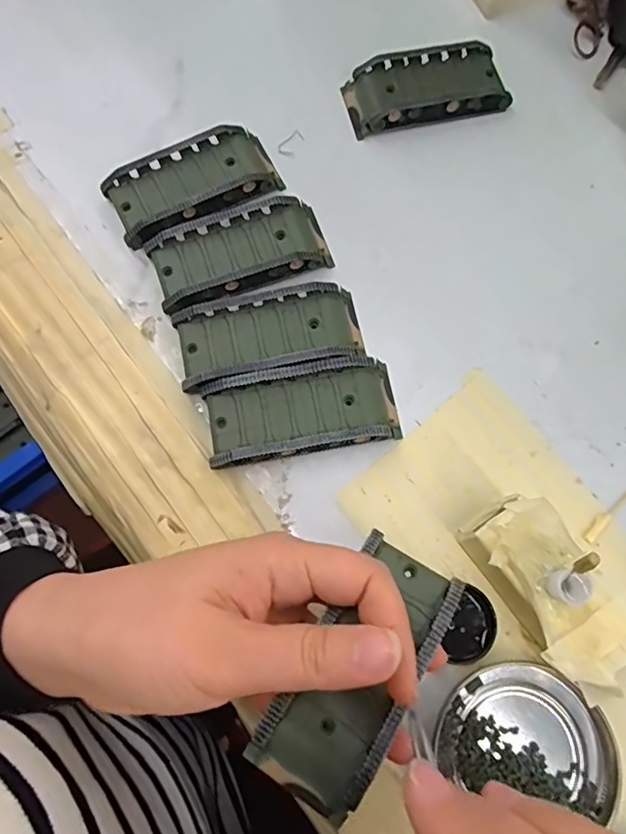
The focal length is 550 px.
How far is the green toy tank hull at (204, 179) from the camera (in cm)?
32.4
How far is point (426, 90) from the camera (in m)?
0.338
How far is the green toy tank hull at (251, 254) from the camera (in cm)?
31.1
